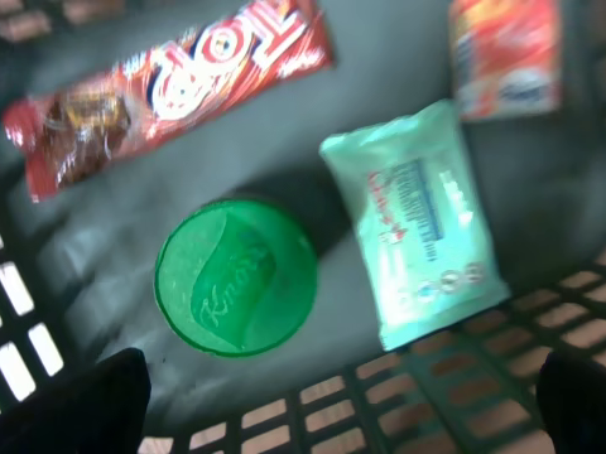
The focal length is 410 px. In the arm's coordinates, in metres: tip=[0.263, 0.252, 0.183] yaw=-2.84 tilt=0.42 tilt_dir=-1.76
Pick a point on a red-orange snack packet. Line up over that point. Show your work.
Red-orange snack packet: pixel (94, 125)
Where the gripper would land: (299, 291)
Gap right in the image ≈ -0.099 m
Gap up in the image ≈ 0.075 m
Image right, in the arm's axes = (cos(yaw), sin(yaw)) = (cos(-2.84), sin(-2.84)) = (-0.955, -0.297)
Image up, in the arm's axes = (-sin(yaw), cos(yaw)) = (0.297, -0.955)
Move = gap right * image right + gap up * image up = -0.099 * (-0.955, -0.297) + 0.075 * (0.297, -0.955) = (0.117, -0.042) m
Goal = tip + move = (0.263, 0.252) + (0.117, -0.042) = (0.380, 0.210) m
Length of the move = sqrt(0.117^2 + (-0.042)^2) = 0.124 m
Already lined up (within 0.02 m)? 0.124 >= 0.02, so no
